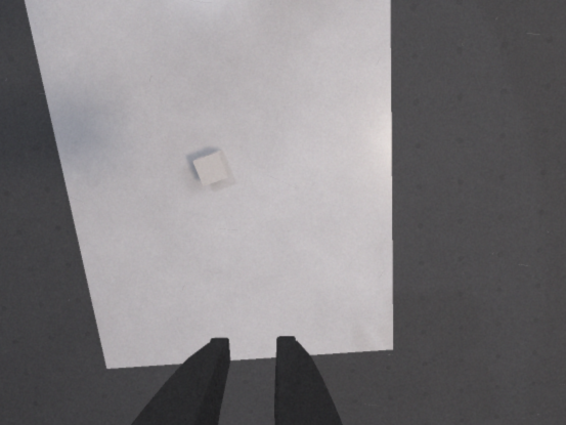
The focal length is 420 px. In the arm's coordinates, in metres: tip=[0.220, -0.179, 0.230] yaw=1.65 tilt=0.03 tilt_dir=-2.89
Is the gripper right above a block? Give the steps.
Block: pixel (212, 167)
Where the gripper would land: (278, 171)
Error right in the image ~ -0.057 m
Error up in the image ~ 0.008 m
Image right, in the arm's axes = (cos(yaw), sin(yaw)) = (cos(1.65), sin(1.65)) = (-0.079, 0.997)
Image up, in the arm's axes = (-sin(yaw), cos(yaw)) = (-0.997, -0.079)
Move = error right * image right + error up * image up = -0.057 * (-0.079, 0.997) + 0.008 * (-0.997, -0.079) = (-0.003, -0.057) m
Goal = tip + move = (0.220, -0.179) + (-0.003, -0.057) = (0.217, -0.236) m
Length of the move = sqrt((-0.003)**2 + (-0.057)**2) = 0.057 m
Lined up (within 0.02 m)? 0.057 >= 0.02, so no
